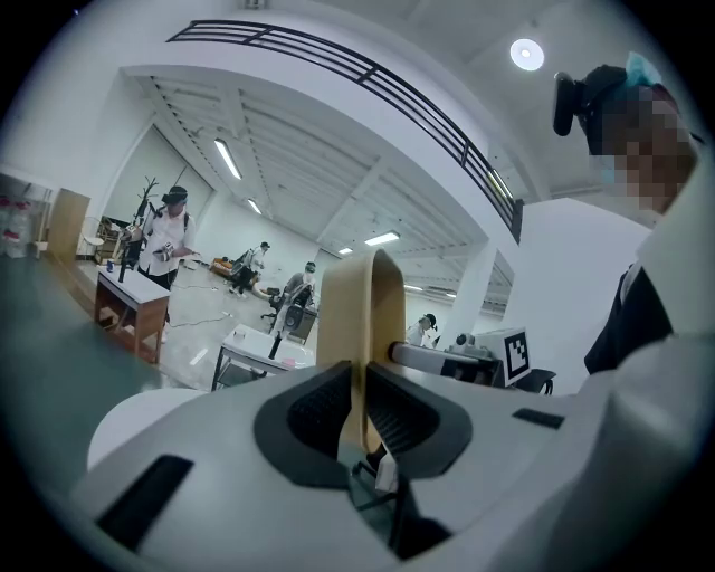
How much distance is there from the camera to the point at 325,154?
6.076 ft

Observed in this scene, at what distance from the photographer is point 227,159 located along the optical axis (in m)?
2.00

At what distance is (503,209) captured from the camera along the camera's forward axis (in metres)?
2.03

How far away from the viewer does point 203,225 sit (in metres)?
3.82

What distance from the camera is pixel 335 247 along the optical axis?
187.76 inches

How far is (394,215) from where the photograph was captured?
2.67m

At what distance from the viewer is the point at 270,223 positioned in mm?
4428

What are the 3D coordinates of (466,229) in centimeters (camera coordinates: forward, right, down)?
(173.0, 130.2, -65.3)

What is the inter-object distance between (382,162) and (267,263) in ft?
13.31

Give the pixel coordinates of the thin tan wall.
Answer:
(364, 308)

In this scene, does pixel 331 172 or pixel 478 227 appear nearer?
pixel 478 227

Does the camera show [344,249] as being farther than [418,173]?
Yes

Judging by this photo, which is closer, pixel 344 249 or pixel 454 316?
pixel 454 316

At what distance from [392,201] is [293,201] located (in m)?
2.70

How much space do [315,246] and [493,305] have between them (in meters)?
5.20

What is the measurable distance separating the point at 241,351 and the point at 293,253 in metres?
4.05

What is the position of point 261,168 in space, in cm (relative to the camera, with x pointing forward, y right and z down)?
(264.9, -182.7, -227.7)

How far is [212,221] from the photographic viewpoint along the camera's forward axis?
12.780 ft
